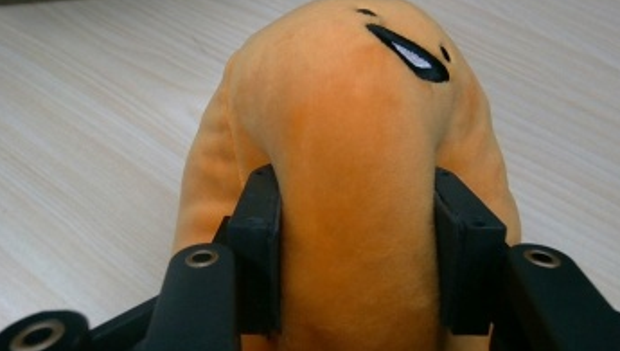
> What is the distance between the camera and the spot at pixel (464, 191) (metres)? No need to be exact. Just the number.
0.08
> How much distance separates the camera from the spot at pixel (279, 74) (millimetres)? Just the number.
81
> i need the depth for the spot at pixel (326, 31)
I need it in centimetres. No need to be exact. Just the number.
8
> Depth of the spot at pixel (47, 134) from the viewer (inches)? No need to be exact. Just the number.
10
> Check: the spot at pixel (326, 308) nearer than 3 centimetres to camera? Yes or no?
no
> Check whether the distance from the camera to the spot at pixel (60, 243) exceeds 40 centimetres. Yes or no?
no
